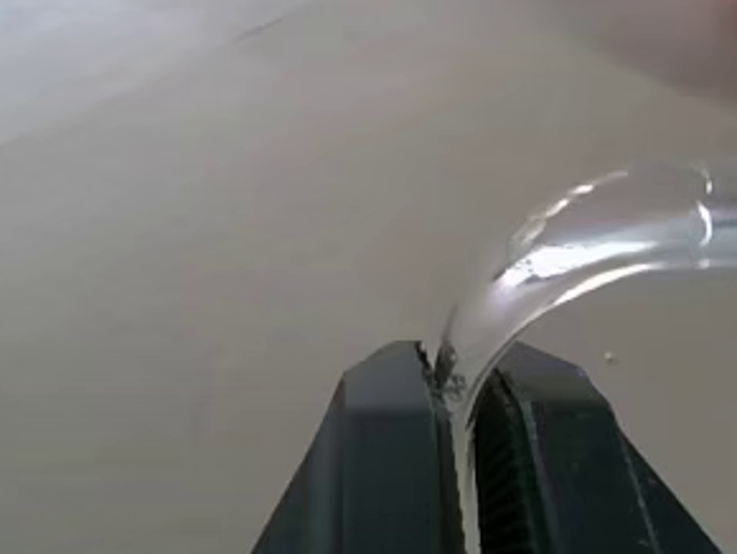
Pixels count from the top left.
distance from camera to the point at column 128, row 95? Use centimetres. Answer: 27.8 centimetres.
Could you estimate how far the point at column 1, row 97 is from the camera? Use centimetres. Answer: 27.5 centimetres.
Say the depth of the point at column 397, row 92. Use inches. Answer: 11.1 inches.
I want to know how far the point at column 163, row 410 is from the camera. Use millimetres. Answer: 192 millimetres.
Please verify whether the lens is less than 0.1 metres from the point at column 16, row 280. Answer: No.
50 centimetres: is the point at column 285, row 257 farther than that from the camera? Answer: No.
